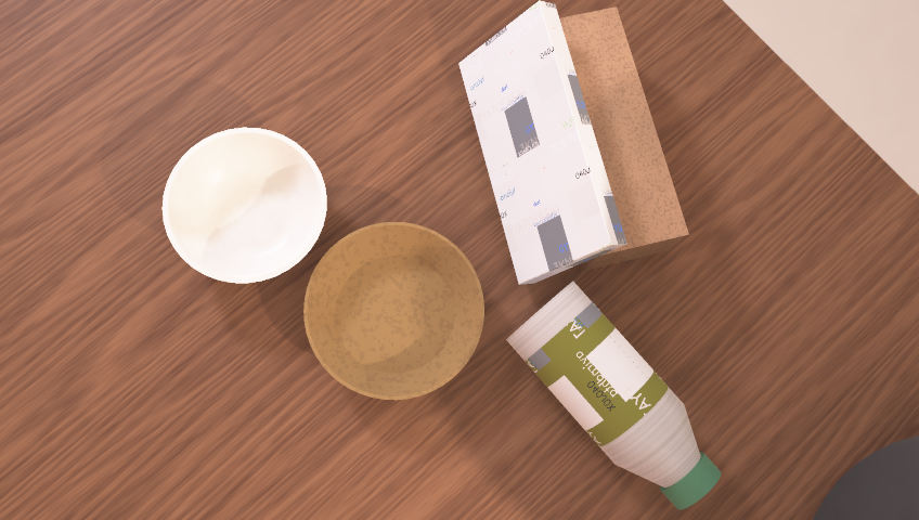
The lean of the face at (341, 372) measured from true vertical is 39°.
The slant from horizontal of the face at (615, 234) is 35°.
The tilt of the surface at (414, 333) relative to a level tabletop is 0°.
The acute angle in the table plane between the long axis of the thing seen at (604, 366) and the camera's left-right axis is 49°.
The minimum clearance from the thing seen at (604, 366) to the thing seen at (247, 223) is 11.5 cm.
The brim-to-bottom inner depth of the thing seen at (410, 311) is 1.7 cm.
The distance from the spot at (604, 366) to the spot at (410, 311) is 11.3 cm.
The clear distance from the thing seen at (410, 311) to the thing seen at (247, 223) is 0.8 cm.
